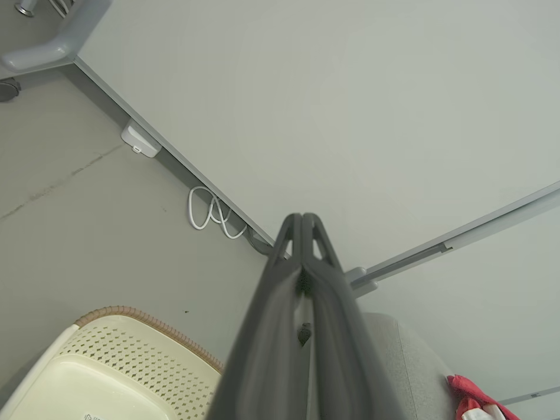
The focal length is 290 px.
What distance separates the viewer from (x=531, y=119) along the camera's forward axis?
22.68 inches

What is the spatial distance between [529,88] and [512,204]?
0.309 metres

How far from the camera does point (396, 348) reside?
591mm

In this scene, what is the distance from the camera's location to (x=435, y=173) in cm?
68.7

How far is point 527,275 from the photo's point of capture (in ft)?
2.729

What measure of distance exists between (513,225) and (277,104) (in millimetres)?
726

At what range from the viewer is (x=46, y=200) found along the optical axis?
54.7 centimetres

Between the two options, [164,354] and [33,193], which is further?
[33,193]

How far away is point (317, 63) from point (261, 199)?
0.377 meters

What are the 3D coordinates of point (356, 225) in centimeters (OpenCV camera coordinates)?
(22.2, 4.4, 81.8)

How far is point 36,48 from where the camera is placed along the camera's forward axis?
1.906 ft

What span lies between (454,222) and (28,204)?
953 mm

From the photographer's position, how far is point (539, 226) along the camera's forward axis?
28.58 inches

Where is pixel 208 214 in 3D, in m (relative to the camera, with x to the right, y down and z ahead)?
(-0.202, 0.012, 0.846)

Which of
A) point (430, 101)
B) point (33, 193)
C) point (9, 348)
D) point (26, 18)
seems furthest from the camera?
point (26, 18)

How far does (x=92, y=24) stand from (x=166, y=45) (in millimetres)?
155

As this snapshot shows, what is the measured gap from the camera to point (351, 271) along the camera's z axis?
92.9cm

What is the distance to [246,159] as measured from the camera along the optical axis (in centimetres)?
74.5

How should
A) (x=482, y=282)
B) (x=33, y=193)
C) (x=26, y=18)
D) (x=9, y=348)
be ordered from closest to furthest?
(x=9, y=348) < (x=33, y=193) < (x=26, y=18) < (x=482, y=282)

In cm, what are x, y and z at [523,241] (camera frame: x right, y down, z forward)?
(71.4, 9.4, 76.4)

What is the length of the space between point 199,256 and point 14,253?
35.4cm

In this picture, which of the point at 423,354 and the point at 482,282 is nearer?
the point at 423,354

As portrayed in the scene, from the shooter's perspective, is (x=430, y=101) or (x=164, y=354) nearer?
(x=164, y=354)
